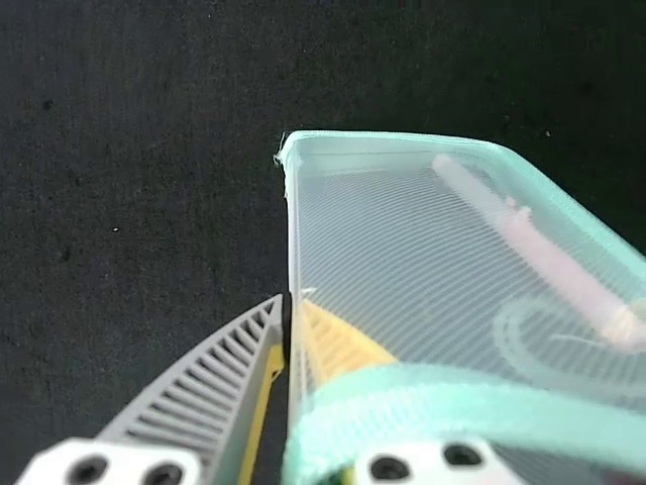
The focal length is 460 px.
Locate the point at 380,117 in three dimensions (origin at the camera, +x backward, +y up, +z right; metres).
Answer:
(-0.222, 0.057, 0.033)

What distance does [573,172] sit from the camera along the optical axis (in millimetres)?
226

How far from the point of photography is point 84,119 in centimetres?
22.4

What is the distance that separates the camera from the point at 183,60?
21.7cm

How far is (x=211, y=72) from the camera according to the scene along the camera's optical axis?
218 millimetres

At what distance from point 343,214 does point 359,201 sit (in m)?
0.01

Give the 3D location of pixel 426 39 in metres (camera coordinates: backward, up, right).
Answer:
(-0.213, 0.091, 0.053)

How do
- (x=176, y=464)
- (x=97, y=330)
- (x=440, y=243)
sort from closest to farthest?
(x=176, y=464)
(x=440, y=243)
(x=97, y=330)

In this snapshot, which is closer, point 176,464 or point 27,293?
point 176,464

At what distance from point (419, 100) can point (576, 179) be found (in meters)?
0.09

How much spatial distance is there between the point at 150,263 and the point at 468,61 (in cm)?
18.6

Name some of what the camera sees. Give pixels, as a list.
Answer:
- pouch (404, 273)
- white pen (515, 236)

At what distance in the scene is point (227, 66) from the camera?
218 mm

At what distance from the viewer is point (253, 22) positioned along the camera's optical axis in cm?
21.3

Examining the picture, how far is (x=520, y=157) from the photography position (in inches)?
8.86

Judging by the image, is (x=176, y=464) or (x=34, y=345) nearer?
(x=176, y=464)

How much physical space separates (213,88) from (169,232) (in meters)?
0.08

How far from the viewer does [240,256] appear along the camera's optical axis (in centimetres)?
23.9
